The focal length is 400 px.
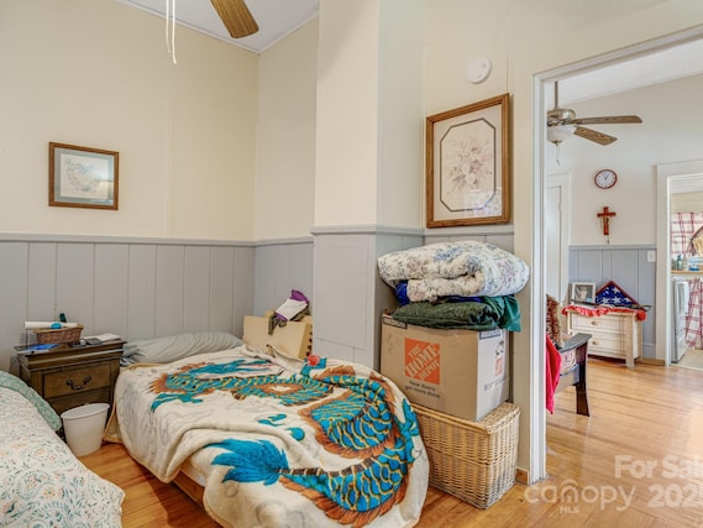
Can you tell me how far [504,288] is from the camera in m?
1.80

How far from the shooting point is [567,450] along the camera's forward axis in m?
2.30

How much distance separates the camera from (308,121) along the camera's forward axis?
121 inches

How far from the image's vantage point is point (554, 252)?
5048 mm

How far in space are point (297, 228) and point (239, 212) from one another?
0.69 meters

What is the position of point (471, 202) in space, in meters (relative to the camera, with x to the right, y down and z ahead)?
(0.64, -0.33, 2.16)

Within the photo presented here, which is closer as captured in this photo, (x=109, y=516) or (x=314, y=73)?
(x=109, y=516)

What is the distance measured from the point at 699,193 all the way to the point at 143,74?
24.3 ft

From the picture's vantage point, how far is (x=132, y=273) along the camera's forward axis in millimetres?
2920

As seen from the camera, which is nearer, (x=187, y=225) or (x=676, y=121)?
(x=187, y=225)

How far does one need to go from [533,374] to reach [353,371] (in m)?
0.87

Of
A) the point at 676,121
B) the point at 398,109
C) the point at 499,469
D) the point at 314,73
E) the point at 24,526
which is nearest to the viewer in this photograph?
the point at 24,526

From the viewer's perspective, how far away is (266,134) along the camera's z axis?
350cm

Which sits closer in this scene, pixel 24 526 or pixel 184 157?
pixel 24 526

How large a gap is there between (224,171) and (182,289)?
3.48 ft

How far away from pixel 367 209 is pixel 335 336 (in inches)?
30.0

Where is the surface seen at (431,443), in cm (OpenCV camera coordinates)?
(37, 83, 186)

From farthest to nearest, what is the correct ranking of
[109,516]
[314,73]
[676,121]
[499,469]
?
[676,121]
[314,73]
[499,469]
[109,516]

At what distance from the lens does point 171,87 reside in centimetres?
309

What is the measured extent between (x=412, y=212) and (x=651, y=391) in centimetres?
277

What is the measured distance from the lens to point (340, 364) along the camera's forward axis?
214 cm

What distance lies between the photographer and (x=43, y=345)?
2.34 metres

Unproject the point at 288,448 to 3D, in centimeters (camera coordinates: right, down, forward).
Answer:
(-23, 66, 143)
